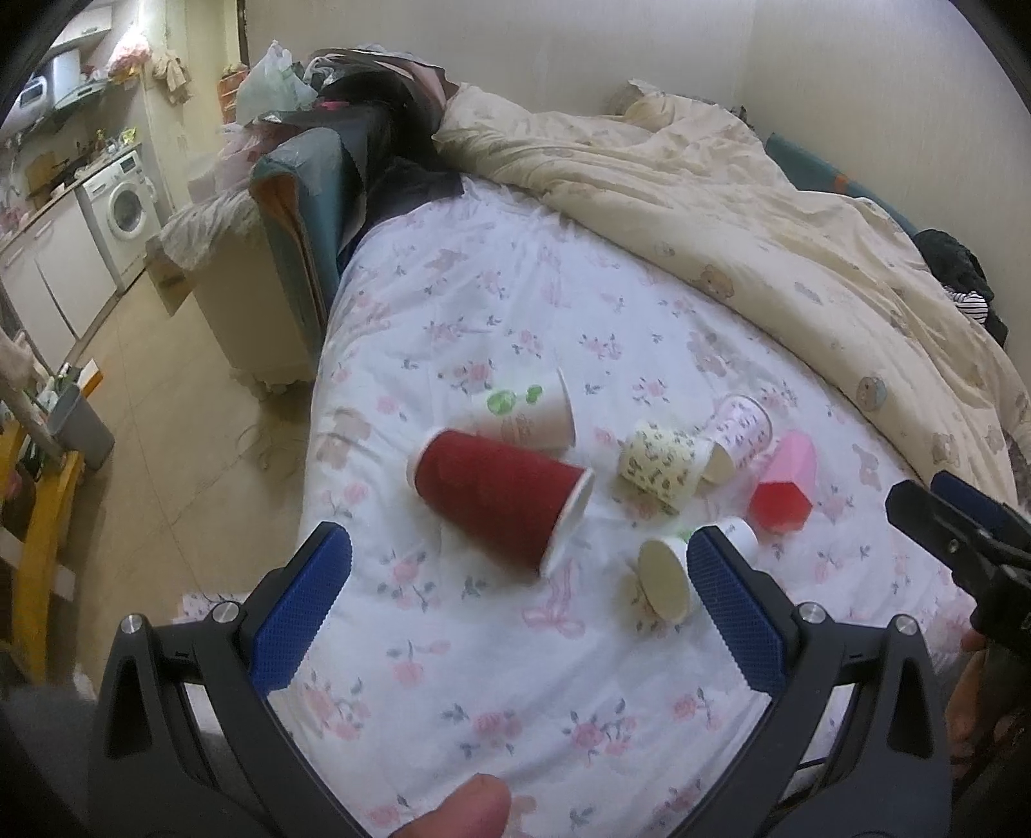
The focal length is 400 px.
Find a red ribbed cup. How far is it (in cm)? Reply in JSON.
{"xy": [513, 499], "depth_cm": 25.3}
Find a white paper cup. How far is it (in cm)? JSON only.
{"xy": [664, 461], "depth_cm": 30.4}
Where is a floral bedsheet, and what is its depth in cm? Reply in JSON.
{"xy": [445, 664], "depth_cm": 22.9}
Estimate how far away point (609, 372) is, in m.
0.435
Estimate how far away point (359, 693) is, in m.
0.199
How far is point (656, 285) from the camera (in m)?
0.554
